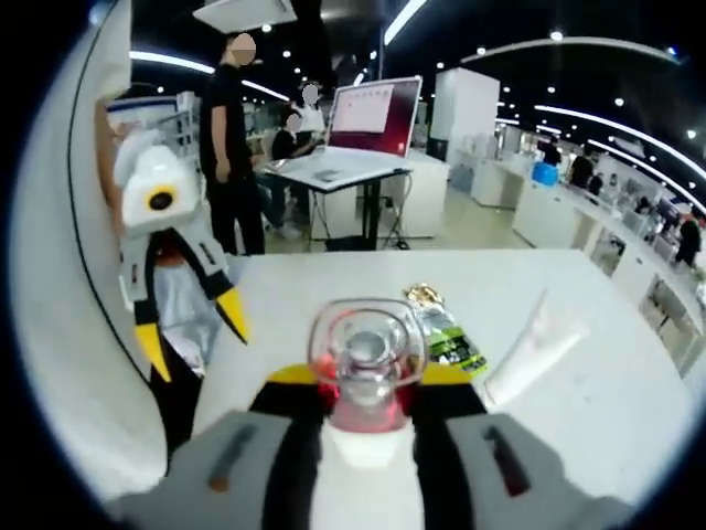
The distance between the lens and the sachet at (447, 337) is 0.34 m.
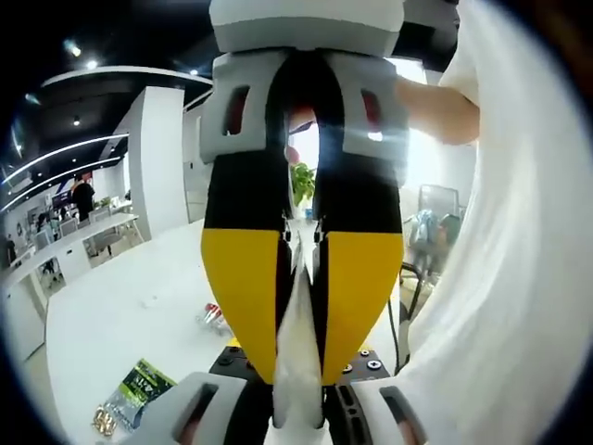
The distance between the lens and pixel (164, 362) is 0.25 m.
